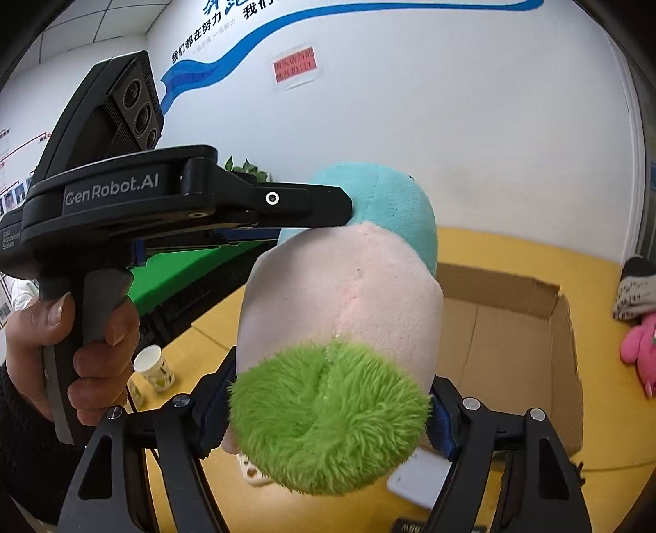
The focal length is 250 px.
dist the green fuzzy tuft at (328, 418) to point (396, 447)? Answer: approx. 2.3cm
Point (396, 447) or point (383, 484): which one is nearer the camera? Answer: point (396, 447)
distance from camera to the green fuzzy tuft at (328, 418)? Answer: approx. 6.2cm
